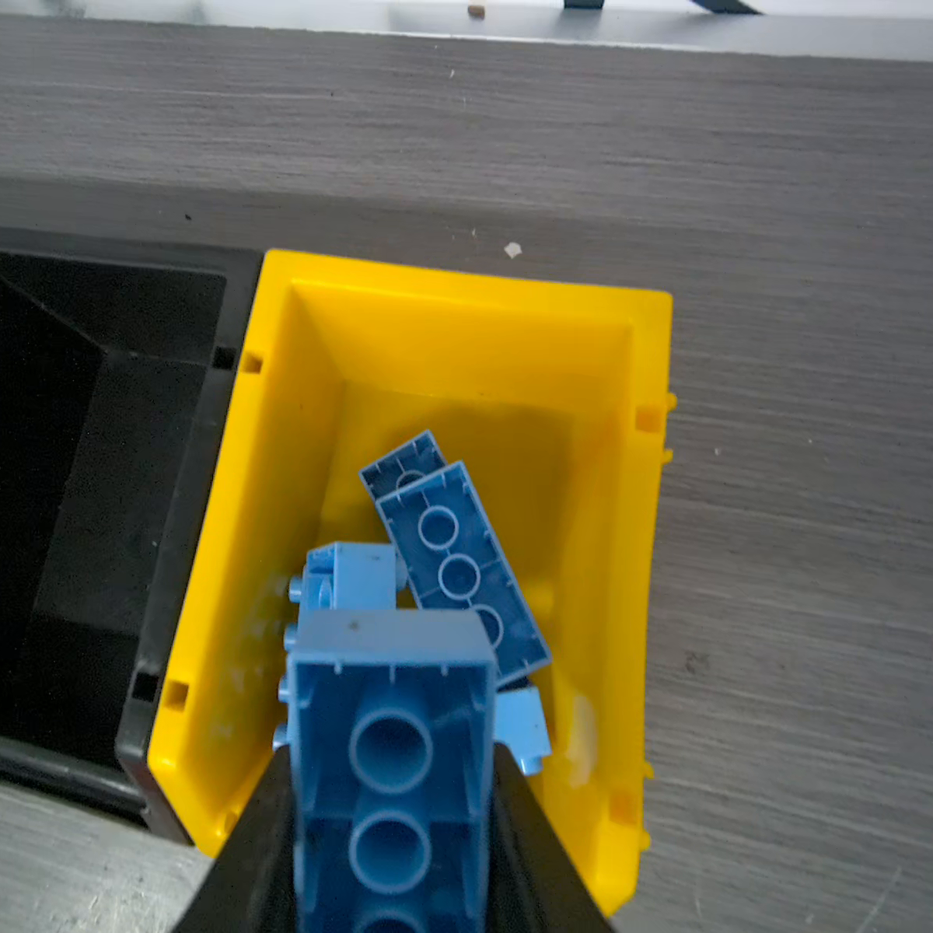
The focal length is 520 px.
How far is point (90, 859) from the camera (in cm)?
21.2
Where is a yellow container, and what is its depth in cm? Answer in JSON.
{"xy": [380, 351], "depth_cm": 19.3}
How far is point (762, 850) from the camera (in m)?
0.182
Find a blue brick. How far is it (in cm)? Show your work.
Position in the image: (401, 464)
Edges: (364, 484), (439, 447)
Size in pixels = √((439 - 364)² + (484 - 447)²) = 84 px
True size ≈ 3.2 cm
Distance = focal length × true size / size in pixels = 520 × 3.2 / 84 = 19.8 cm
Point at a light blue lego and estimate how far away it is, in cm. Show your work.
Position in the image: (390, 675)
Edges: (292, 771), (490, 771)
Size in pixels = 490 - 292 = 198 px
True size ≈ 2.9 cm
Distance = focal length × true size / size in pixels = 520 × 2.9 / 198 = 7.6 cm
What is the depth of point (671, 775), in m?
0.190
